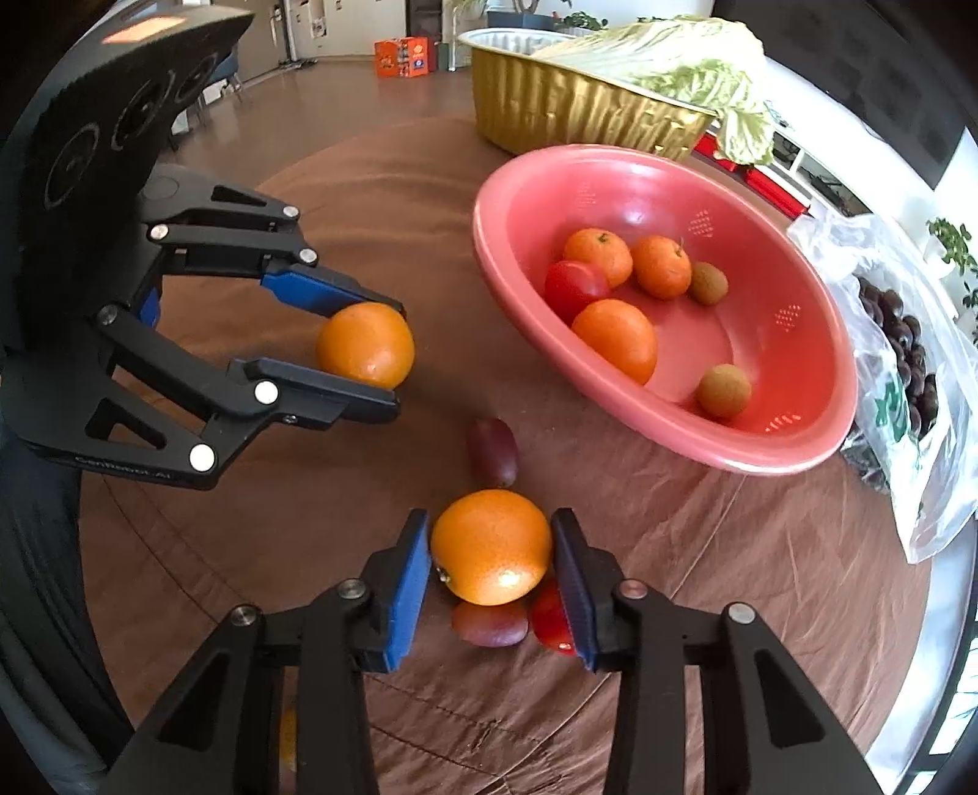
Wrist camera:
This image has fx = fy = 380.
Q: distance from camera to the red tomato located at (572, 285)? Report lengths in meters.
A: 0.152m
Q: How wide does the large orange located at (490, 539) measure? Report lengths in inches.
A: 1.4in
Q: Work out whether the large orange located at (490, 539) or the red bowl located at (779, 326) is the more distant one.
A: the red bowl
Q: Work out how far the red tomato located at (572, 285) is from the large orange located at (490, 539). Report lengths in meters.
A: 0.111m
